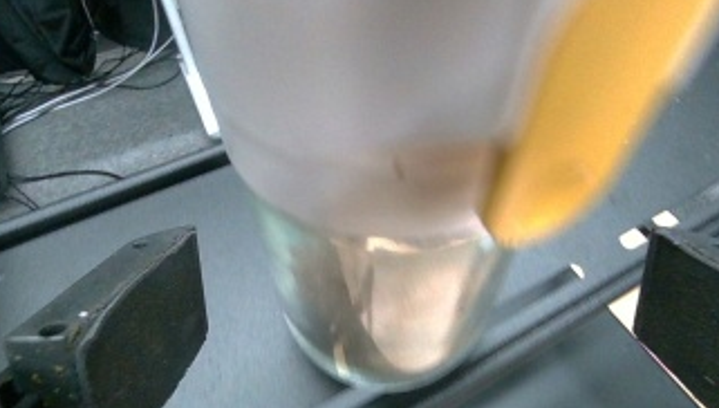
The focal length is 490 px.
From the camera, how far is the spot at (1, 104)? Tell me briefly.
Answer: It's roughly 6.5 feet from the lens.
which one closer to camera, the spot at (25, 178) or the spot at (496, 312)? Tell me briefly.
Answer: Should be the spot at (496, 312).
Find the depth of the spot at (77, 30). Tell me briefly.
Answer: Its depth is about 7.2 feet.
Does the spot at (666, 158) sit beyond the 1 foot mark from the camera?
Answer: No.
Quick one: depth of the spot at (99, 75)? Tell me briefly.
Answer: It's about 6.8 feet away.
